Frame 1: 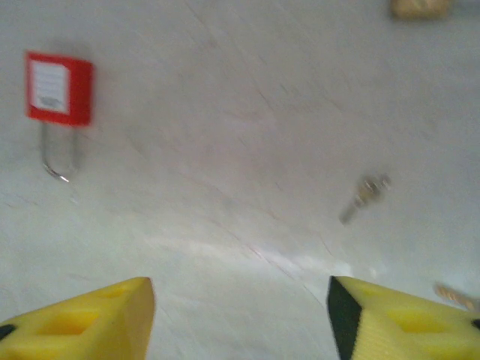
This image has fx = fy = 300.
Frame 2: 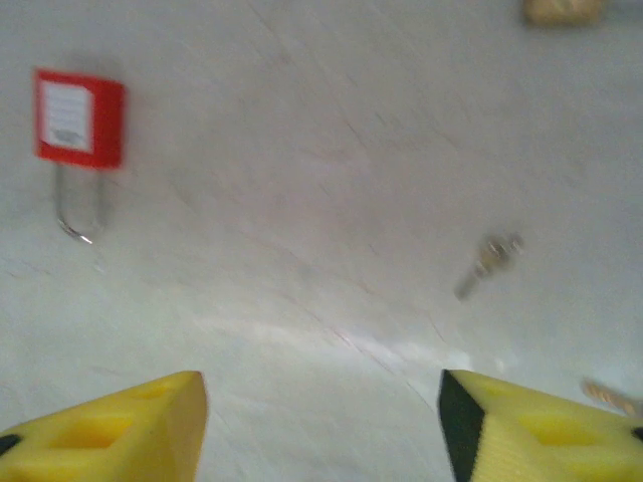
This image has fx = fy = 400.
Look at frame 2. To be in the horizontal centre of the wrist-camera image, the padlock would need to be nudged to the right.
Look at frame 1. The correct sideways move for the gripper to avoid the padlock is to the right.
